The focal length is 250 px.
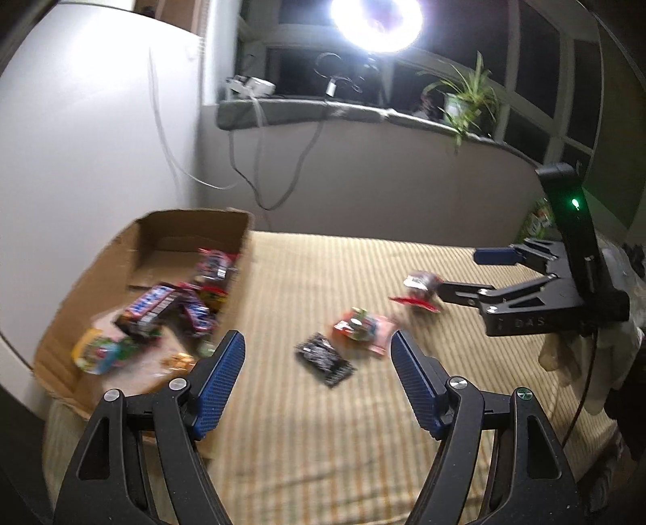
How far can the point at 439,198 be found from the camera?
685mm

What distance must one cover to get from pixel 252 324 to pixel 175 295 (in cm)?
8.1

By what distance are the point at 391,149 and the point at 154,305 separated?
638 millimetres

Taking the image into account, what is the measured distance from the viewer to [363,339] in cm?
22.0

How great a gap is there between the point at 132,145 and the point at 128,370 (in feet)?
1.114

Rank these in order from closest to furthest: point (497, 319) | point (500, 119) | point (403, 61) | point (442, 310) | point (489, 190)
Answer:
point (497, 319) < point (442, 310) < point (489, 190) < point (403, 61) < point (500, 119)

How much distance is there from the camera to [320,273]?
306 mm

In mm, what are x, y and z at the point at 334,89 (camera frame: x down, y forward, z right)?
(-465, 526, 41)

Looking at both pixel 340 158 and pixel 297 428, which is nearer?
pixel 297 428

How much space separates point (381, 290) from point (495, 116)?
176.5cm

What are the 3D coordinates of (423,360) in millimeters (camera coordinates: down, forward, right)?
(36, 86, 41)

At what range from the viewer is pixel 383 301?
10.89 inches

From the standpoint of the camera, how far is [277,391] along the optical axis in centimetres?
18.3

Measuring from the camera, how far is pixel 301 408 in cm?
17.4

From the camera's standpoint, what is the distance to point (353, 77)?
56.9 cm

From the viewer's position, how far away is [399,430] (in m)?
0.161

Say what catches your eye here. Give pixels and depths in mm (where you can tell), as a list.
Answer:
- white wall panel [81, 141]
- cardboard box [133, 242]: 258 mm
- black packet [325, 359]: 205 mm
- dark red-edged packet [420, 284]: 259 mm
- ring light [377, 15]
- red-and-green snack [357, 327]: 223 mm

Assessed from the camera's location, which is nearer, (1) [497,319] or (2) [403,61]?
(1) [497,319]
